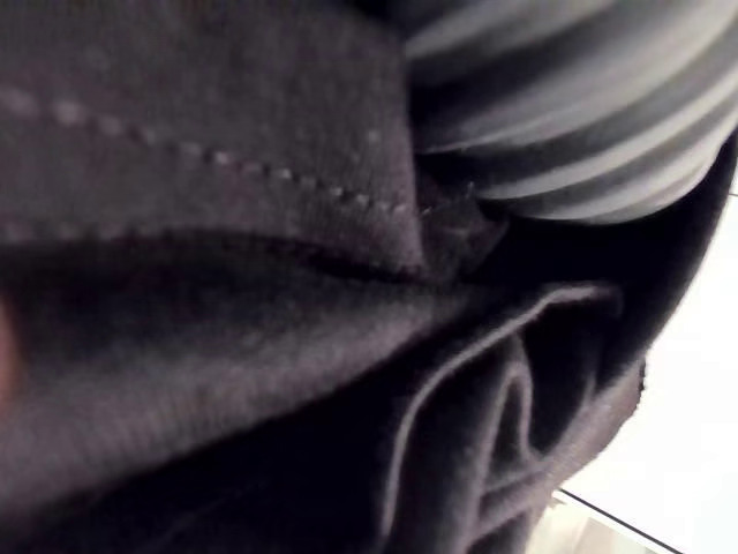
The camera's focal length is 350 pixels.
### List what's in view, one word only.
Fabric

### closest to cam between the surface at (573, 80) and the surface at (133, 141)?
the surface at (133, 141)

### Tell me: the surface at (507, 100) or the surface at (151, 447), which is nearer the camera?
the surface at (151, 447)

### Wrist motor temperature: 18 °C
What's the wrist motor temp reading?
18 °C

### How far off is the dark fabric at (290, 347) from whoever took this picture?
about 48mm

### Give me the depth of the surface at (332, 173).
about 49mm

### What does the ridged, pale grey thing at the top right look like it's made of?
Probably plastic or rubber

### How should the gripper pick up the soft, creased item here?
Pinch a raised fold gently

